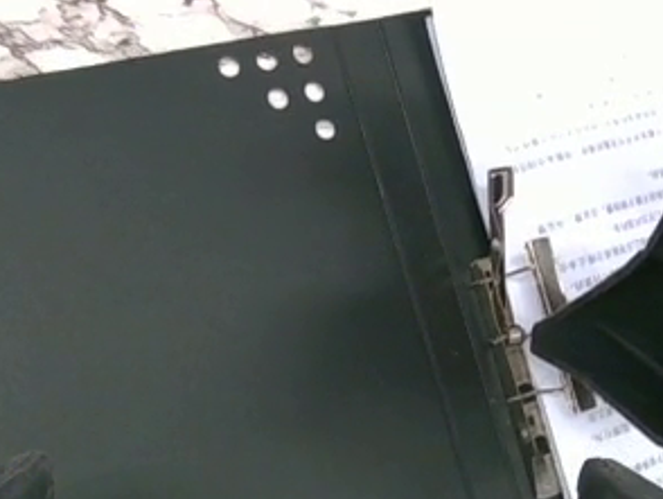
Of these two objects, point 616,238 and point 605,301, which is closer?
point 605,301

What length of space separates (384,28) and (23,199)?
155mm

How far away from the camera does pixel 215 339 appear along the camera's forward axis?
31.9 cm

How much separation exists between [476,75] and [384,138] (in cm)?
5.0

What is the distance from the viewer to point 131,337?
31.1 cm

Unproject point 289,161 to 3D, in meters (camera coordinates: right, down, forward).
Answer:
(-0.016, -0.032, 0.341)

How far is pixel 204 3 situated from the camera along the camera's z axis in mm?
344

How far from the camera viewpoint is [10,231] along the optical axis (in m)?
0.306

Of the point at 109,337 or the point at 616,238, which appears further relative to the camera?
the point at 616,238

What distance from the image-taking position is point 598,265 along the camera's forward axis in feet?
1.220

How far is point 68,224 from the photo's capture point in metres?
0.312

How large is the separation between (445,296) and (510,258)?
3.3 cm

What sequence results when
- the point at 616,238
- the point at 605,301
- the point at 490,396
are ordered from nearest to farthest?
1. the point at 605,301
2. the point at 490,396
3. the point at 616,238

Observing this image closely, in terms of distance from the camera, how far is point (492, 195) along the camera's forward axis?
0.360 meters

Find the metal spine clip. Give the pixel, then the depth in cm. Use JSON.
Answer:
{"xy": [519, 369], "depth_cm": 35.2}

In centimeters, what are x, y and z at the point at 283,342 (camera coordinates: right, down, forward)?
(-1.8, 3.4, 32.6)

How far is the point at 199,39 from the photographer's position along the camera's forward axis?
34.0 centimetres

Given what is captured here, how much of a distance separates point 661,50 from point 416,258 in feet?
0.515
